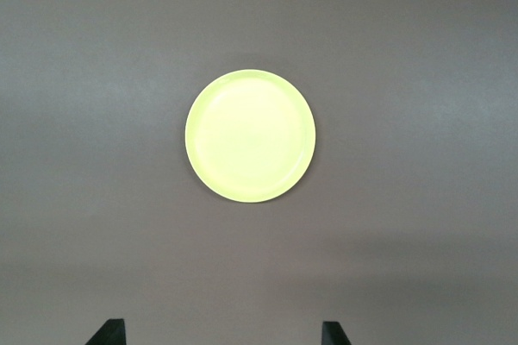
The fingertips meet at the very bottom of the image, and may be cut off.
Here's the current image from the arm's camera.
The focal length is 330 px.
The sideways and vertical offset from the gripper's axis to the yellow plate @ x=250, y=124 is 15 mm to the right and 142 mm up.
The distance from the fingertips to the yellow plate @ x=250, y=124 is 364 mm.
